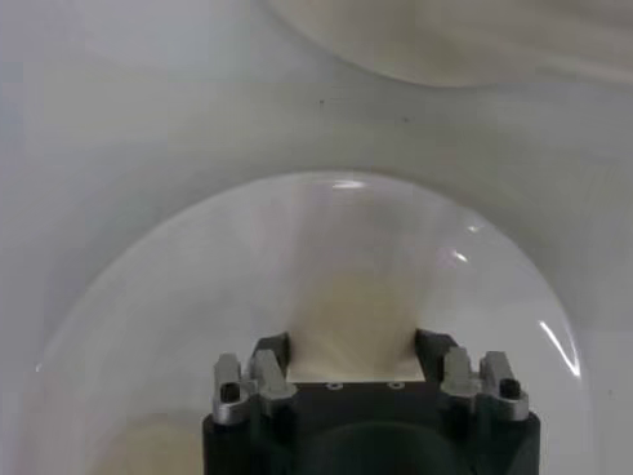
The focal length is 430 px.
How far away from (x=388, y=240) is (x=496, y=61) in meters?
0.13

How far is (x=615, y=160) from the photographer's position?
27.3 cm

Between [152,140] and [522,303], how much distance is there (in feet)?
0.74

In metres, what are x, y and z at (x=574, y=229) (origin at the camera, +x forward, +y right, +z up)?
(0.268, 0.168, 0.005)

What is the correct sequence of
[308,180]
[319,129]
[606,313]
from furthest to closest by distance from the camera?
[606,313]
[319,129]
[308,180]

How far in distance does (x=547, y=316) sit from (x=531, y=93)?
0.459 ft

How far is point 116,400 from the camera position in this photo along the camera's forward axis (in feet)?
0.72

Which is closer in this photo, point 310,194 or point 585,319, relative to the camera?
point 310,194

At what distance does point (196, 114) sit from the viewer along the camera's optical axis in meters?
0.23

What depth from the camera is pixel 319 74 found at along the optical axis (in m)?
0.24

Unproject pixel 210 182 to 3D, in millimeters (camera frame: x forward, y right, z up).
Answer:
(234, -57, 30)

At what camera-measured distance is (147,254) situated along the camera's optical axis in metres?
0.21

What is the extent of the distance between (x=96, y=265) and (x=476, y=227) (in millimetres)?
204

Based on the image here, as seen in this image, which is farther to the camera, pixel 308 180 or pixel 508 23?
pixel 508 23

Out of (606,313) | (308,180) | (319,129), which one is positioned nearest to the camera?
(308,180)

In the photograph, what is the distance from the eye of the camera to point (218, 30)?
0.772ft

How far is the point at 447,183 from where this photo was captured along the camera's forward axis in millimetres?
255

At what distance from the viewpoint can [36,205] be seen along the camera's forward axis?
8.70 inches

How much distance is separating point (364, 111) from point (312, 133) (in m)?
0.03

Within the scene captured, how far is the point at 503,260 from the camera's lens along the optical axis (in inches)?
9.24

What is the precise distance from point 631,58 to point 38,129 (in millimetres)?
363

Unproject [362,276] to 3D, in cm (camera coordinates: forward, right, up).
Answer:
(23.2, 2.6, -2.2)

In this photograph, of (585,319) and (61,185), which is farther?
(585,319)
